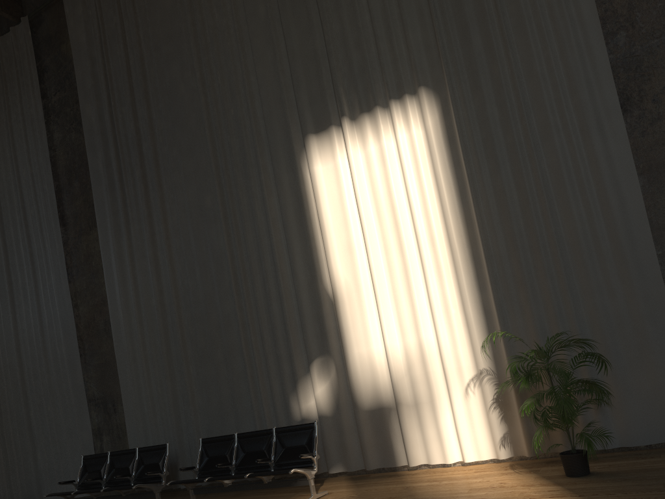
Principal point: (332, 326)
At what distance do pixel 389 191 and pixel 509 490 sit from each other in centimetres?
368

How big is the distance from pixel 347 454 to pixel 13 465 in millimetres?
7096

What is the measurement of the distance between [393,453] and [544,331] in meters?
2.28

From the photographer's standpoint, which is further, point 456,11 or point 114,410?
point 114,410

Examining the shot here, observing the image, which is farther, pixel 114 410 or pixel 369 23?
pixel 114 410

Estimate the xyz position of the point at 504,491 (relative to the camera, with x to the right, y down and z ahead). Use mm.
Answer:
(1560, 1496, 5184)

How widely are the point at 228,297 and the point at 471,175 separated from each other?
3.75 m

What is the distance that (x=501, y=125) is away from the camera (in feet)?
20.7

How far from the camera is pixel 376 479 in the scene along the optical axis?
269 inches

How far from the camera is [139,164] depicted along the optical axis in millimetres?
8916

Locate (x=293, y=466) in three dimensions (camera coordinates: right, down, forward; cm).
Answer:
(-45, 161, 657)

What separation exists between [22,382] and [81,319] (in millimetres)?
1784

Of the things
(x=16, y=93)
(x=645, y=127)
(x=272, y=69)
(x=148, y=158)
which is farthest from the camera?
(x=16, y=93)

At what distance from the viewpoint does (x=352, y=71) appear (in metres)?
7.13

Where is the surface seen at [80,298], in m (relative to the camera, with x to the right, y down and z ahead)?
(-4.40, -0.49, 9.94)

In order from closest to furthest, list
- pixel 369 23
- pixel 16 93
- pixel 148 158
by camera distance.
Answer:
1. pixel 369 23
2. pixel 148 158
3. pixel 16 93

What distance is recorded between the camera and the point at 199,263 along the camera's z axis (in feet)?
27.5

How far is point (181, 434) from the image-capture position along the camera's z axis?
8.64m

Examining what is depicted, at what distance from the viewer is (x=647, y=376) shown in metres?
5.65

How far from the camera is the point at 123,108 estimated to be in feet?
30.1

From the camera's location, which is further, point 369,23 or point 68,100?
point 68,100

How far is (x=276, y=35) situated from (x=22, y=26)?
18.9ft

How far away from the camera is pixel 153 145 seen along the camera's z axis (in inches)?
346
